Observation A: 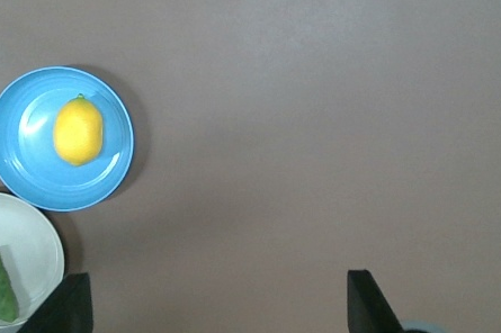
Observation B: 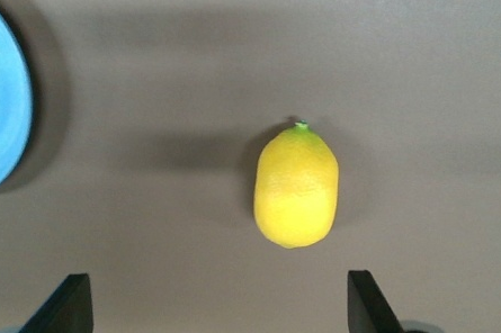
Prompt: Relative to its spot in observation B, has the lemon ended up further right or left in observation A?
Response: left

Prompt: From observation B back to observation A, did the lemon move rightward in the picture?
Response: no

